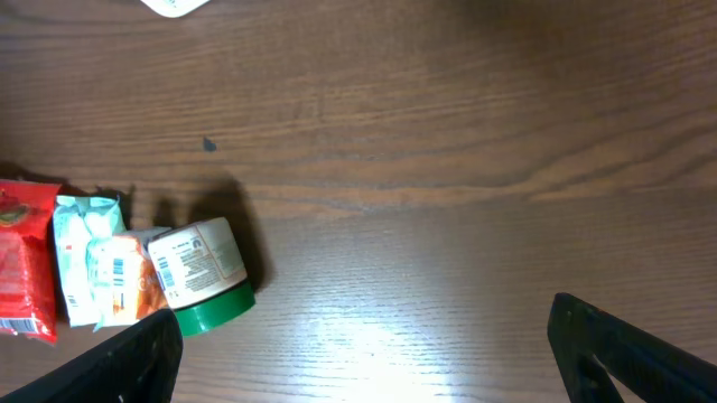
Question: To move the red snack bag located at (26, 197) closer to the middle of the picture, which way would it have to go, left or right?
Answer: Right.

Question: Would the pale green packet located at (87, 216) be in the half of this photo touching the neighbouring image if the neighbour went on the left?
Answer: Yes.

Question: From the camera's view, if a tape measure were pulled out from the pale green packet located at (87, 216) to reach the gripper, which way would it extend, left or right?
Answer: Right.

